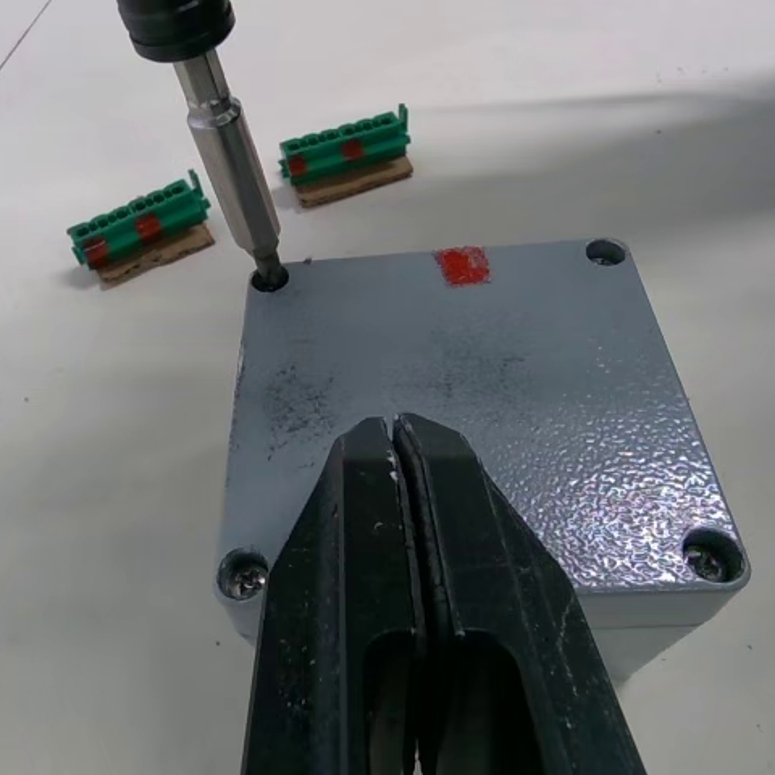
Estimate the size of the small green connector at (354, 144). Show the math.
True size ≈ 4.9 cm
Endpoints: (281, 168), (407, 128)
Size in the image = √((407 − 281)² + (168 − 128)²) = 132 px
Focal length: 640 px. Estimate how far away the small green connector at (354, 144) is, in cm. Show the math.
Depth = focal length × true size / size in the image = 640 × 4.9 / 132 = 23.8 cm
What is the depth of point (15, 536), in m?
0.17
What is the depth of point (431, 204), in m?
0.23
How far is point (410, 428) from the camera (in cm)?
8.5
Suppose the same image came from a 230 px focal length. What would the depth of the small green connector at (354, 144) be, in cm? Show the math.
Depth = focal length × true size / size in the image = 230 × 4.9 / 132 = 8.5 cm
